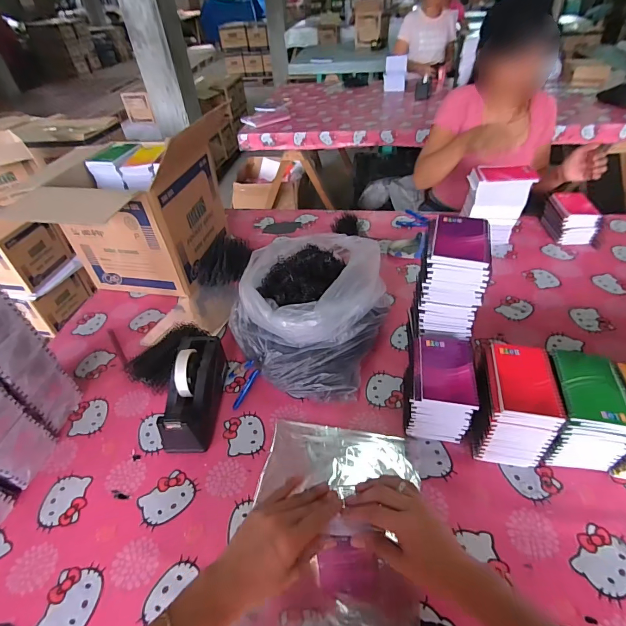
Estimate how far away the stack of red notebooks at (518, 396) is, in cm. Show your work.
Endpoints: (516, 345), (517, 467)
Actual size ≈ 20.1 cm
Size in the image = sqrt((517 - 516)^2 + (467 - 345)^2) = 122 px
Focal length ≈ 370 px
Depth = focal length * actual size / size in the image = 370 * 20.1 / 122 = 61.0 cm
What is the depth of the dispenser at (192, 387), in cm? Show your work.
Endpoints: (205, 336), (179, 453)
Actual size ≈ 22.4 cm
Size in the image = sqrt((205 - 179)^2 + (453 - 336)^2) = 120 px
Depth = focal length * actual size / size in the image = 370 * 22.4 / 120 = 69.1 cm
